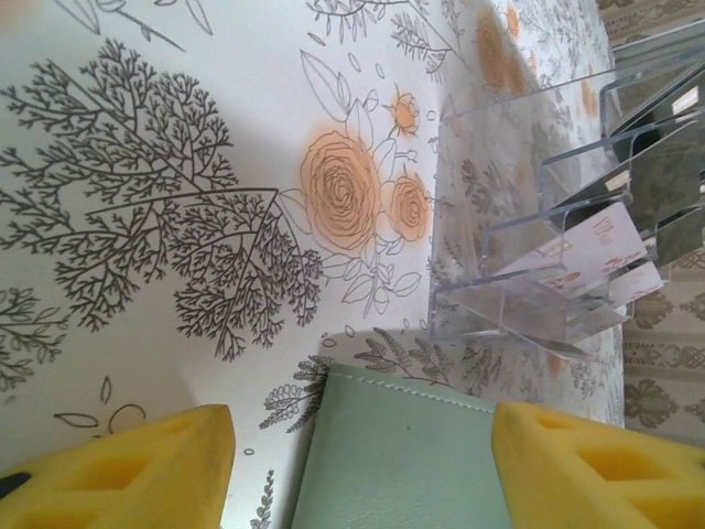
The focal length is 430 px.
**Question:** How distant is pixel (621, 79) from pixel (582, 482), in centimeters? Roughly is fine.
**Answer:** They're about 15 centimeters apart.

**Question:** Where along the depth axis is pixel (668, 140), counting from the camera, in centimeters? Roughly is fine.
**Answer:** It's roughly 15 centimeters from the lens.

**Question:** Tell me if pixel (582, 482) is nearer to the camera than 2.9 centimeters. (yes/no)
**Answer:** no

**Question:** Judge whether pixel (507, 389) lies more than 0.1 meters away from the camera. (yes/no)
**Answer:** yes

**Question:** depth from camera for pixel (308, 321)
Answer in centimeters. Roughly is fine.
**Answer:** Somewhere near 13 centimeters.

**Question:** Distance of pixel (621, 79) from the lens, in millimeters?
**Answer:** About 158 millimeters from the camera.

